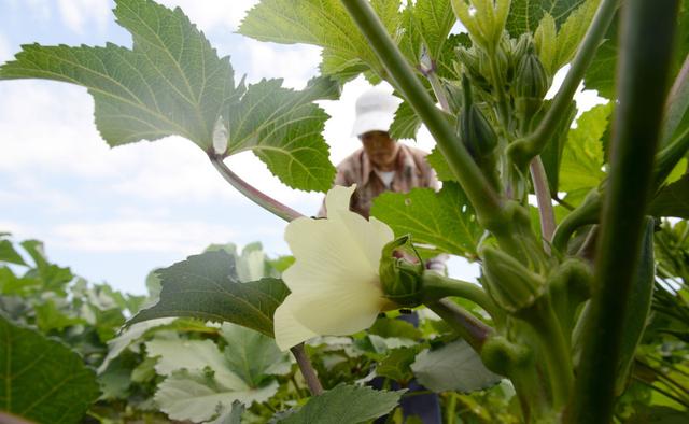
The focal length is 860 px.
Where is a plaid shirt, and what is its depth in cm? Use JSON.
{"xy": [375, 185], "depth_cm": 379.8}
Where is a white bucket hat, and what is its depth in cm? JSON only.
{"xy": [375, 111], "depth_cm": 389.7}
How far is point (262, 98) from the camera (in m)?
0.963
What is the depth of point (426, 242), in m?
1.122
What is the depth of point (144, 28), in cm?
88.9
